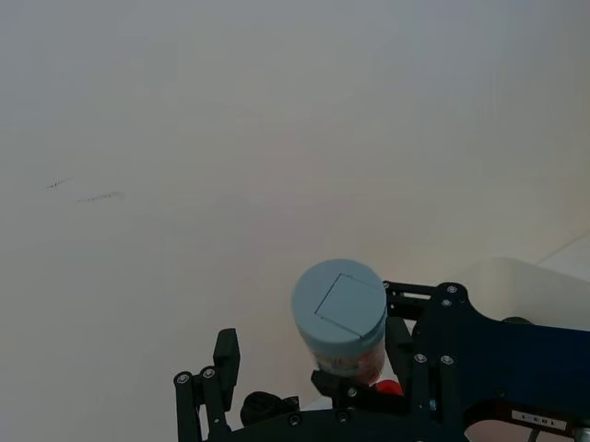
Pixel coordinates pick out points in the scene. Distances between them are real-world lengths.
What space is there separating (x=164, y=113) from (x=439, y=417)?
1.092ft

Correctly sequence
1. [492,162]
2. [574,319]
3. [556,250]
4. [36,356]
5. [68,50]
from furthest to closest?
[556,250]
[492,162]
[574,319]
[36,356]
[68,50]

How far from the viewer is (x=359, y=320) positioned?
0.179m

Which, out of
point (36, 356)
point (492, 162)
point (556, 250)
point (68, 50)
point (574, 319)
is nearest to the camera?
point (68, 50)

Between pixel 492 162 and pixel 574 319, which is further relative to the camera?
pixel 492 162

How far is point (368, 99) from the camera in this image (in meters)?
0.446

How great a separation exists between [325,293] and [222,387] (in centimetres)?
6.8

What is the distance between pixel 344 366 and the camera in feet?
0.619

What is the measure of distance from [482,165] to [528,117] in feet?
0.395

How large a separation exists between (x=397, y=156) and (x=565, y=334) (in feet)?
1.076

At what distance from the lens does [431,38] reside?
467 millimetres

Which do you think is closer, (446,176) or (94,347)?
(94,347)

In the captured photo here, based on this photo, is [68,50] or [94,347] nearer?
[68,50]

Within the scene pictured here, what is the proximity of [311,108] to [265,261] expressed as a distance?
18.5 centimetres

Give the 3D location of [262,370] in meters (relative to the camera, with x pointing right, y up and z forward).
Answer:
(-0.043, -0.195, 0.455)

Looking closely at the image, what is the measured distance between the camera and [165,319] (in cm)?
39.1

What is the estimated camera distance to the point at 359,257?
1.598 feet

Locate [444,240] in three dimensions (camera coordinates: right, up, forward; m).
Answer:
(0.226, -0.038, 0.552)

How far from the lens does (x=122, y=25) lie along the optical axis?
32.3 centimetres

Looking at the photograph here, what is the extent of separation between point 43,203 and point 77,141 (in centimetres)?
6.4

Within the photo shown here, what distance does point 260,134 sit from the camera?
39.8cm

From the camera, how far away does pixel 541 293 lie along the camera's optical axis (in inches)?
18.60

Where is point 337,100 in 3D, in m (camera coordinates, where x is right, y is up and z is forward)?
(0.049, 0.136, 0.429)
